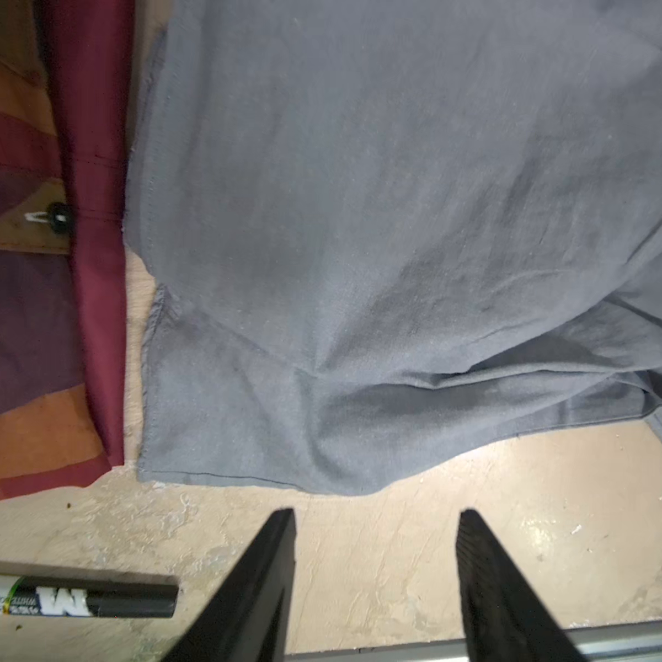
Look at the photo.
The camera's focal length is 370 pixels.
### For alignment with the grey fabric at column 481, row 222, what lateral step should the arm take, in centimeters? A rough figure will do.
right by 6 cm

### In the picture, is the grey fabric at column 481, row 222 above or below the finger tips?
above

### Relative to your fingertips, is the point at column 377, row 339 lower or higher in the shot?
higher

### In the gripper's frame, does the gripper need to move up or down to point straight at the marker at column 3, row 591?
down

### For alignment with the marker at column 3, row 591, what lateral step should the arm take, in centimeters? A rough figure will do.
left by 19 cm

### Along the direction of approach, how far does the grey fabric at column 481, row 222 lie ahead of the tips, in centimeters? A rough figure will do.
approximately 14 cm

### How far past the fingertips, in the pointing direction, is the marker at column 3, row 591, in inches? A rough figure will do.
approximately 2 in

